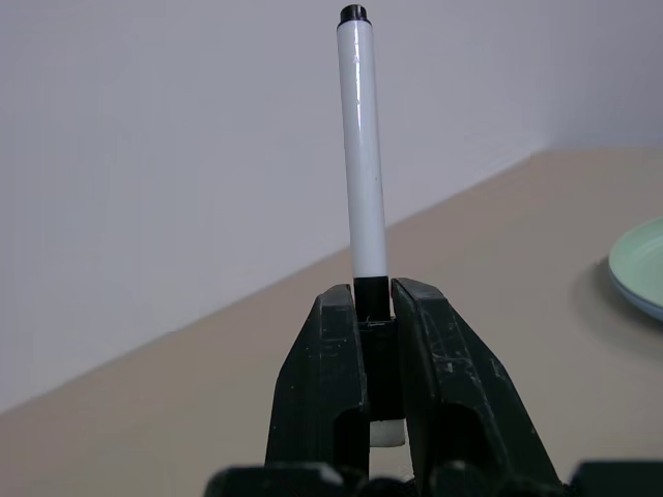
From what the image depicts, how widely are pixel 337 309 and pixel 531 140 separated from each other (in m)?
0.85

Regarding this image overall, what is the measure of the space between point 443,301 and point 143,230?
0.54 m

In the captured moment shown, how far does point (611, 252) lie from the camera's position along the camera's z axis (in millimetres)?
380

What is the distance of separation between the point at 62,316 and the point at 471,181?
685 mm

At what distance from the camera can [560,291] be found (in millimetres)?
387

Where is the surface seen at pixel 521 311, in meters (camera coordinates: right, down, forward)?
(0.177, 0.056, 0.380)

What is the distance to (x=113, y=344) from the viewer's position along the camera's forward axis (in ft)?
1.86

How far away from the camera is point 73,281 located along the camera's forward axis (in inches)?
20.79

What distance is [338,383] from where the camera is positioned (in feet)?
0.21

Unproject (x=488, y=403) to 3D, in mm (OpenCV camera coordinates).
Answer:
(24, 23, 61)

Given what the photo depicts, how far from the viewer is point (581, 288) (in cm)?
38.1

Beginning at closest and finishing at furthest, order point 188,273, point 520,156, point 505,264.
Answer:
1. point 505,264
2. point 188,273
3. point 520,156

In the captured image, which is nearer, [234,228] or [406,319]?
[406,319]

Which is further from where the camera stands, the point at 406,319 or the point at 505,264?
the point at 505,264

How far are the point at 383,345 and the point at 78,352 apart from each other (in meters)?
0.59

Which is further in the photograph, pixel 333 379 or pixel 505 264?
pixel 505 264

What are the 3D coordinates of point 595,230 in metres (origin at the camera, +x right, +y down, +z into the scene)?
(0.304, -0.024, 0.468)

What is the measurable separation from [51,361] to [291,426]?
0.62m

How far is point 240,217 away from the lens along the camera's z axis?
0.59m

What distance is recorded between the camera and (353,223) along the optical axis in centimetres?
9.8

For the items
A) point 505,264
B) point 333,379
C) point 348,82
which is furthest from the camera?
point 505,264

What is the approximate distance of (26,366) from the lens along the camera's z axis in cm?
53.1
